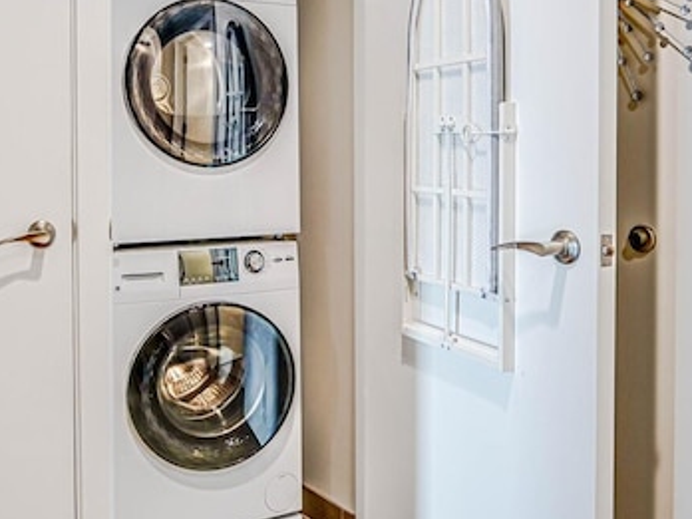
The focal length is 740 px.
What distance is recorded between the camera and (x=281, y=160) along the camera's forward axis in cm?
226

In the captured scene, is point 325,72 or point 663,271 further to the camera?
point 325,72

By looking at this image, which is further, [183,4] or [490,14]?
[183,4]

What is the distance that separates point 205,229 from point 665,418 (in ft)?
4.01

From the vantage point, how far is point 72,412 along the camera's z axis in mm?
1741

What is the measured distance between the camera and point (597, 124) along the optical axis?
4.58ft

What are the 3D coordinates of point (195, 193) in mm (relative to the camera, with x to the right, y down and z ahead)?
(-440, -191, 2130)

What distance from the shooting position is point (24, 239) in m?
1.61

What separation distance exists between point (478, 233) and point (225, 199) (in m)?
0.83

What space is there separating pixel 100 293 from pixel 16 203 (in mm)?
292

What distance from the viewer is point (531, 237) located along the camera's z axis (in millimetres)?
1548

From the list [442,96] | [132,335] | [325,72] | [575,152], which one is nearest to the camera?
[575,152]

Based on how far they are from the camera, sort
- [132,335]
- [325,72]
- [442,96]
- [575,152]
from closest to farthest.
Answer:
[575,152], [442,96], [132,335], [325,72]

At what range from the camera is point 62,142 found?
1.64 m

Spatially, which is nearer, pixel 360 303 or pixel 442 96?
pixel 442 96

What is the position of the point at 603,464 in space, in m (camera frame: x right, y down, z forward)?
(0.45, 0.36, 1.47)

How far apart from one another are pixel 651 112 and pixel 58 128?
1281 millimetres

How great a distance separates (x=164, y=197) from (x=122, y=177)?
0.45 ft

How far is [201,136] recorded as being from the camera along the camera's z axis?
2.13 metres

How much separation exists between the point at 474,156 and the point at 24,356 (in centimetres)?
111

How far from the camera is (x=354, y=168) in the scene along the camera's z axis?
2.28 metres

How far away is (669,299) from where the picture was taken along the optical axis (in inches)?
63.6

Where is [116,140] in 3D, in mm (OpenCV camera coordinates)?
(-641, -332, 1991)
